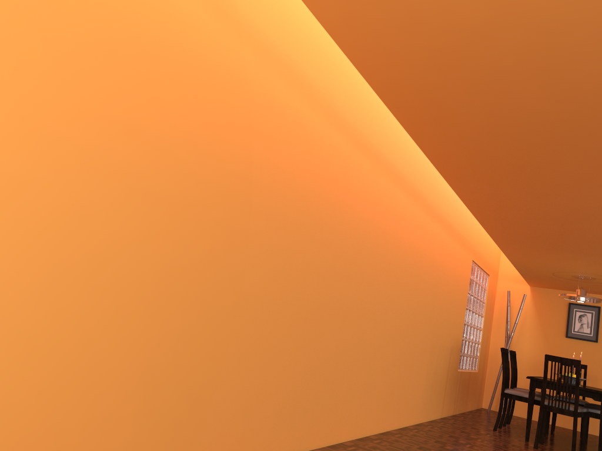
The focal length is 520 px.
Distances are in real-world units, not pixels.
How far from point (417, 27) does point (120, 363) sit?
149 cm

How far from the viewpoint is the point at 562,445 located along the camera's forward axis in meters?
4.95

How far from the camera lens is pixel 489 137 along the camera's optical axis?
99.1 inches

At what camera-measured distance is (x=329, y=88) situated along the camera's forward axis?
2791 millimetres

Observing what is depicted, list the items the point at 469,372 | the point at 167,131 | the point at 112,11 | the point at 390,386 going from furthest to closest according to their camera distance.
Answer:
1. the point at 469,372
2. the point at 390,386
3. the point at 167,131
4. the point at 112,11

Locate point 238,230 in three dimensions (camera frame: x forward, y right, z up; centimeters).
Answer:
(220, -26, -2)

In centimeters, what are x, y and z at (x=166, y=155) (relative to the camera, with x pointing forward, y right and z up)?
(182, -47, 24)

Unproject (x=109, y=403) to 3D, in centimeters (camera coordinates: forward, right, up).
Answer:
(169, -62, -58)

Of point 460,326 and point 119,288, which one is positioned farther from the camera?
point 460,326

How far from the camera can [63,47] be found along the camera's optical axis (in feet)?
4.81

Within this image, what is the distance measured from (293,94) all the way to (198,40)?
0.67 m

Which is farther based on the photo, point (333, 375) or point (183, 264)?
point (333, 375)

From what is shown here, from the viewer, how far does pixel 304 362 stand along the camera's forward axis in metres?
2.76

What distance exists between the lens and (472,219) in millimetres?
5797

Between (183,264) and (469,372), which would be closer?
(183,264)

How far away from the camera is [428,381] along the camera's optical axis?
477cm

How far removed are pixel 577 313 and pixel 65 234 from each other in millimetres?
6824

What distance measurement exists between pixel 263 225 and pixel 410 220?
6.43 ft

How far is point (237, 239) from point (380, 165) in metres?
1.55

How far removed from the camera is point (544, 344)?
6.84 meters

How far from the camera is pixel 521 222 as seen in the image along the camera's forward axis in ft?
13.0

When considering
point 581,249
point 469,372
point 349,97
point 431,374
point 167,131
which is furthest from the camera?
point 469,372

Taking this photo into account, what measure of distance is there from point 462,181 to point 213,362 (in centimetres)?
196
